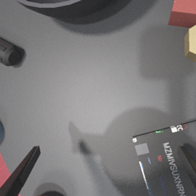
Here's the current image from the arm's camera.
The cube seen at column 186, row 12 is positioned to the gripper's right.
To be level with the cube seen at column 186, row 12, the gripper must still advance 0.053 metres.
